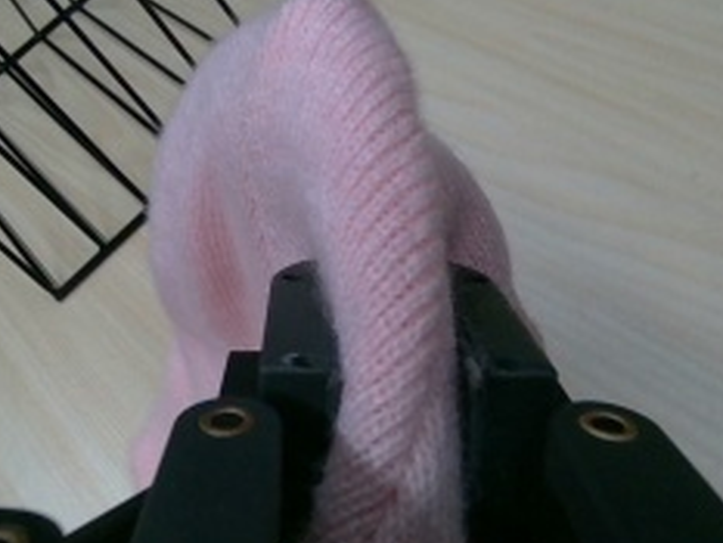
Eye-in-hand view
For this photo, is the spot at <479, 535> or the spot at <7, 404> closer to the camera?
Answer:
spot at <479, 535>
Need the closer of the spot at <668, 361> and the spot at <370, 507> to the camera.
Answer:
spot at <370, 507>
is the camera less than 7.4 inches away from the spot at <519, 404>
Answer yes or no.
Answer:
yes
